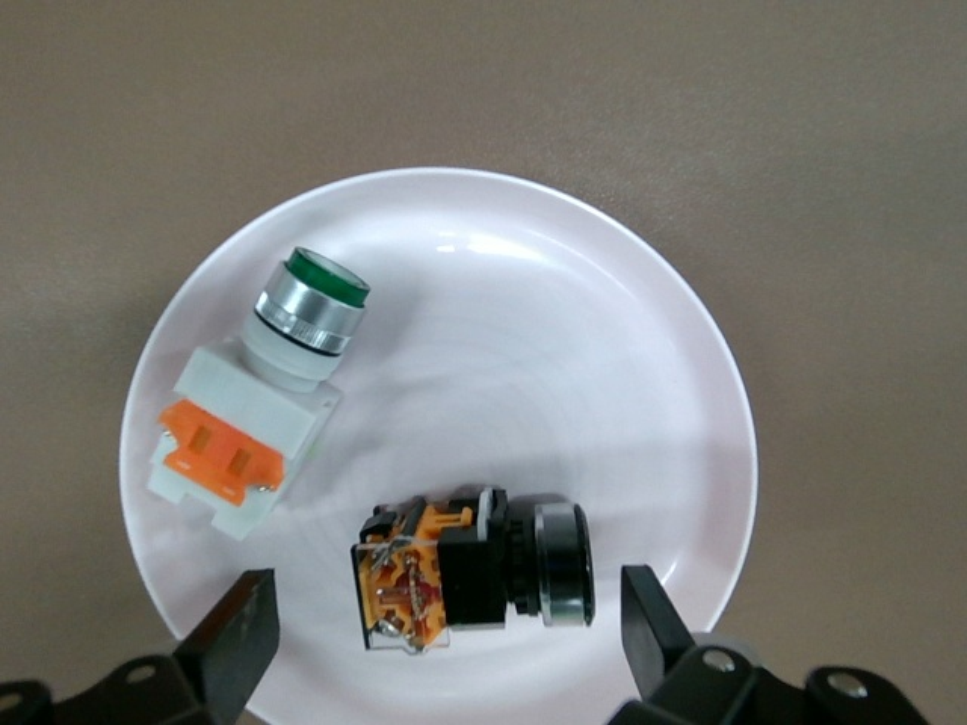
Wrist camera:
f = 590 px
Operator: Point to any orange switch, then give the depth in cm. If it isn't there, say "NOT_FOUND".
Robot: <470, 568>, 16.2 cm
